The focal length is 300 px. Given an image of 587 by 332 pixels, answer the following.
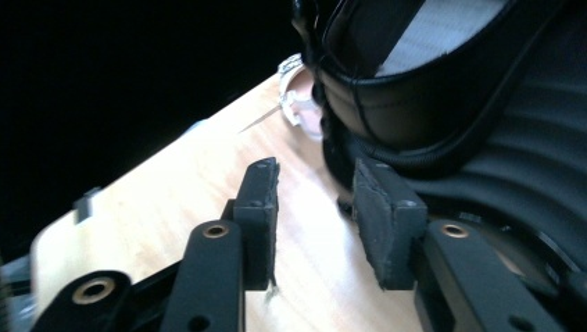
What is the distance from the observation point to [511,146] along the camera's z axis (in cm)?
16.6

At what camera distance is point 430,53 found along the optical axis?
0.568ft

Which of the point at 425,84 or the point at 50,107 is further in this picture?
the point at 50,107

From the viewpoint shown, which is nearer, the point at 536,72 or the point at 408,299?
the point at 536,72

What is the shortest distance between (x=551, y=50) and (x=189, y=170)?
1.243 ft

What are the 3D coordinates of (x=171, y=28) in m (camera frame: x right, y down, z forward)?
(-0.369, -0.416, 0.906)

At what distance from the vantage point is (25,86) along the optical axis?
0.799 m

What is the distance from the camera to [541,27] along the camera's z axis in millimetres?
150

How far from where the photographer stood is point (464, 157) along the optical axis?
168mm

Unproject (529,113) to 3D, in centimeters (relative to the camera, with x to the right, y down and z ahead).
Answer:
(12.9, -2.9, 16.5)

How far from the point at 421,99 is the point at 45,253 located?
477 mm

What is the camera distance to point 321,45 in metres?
0.153

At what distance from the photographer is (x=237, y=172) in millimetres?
380

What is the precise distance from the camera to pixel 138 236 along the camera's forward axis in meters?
0.360

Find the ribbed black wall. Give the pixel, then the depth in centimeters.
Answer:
(514, 182), 16.2 centimeters

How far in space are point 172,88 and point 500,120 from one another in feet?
3.311

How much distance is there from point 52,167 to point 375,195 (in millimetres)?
1175

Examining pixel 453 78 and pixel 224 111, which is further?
pixel 224 111
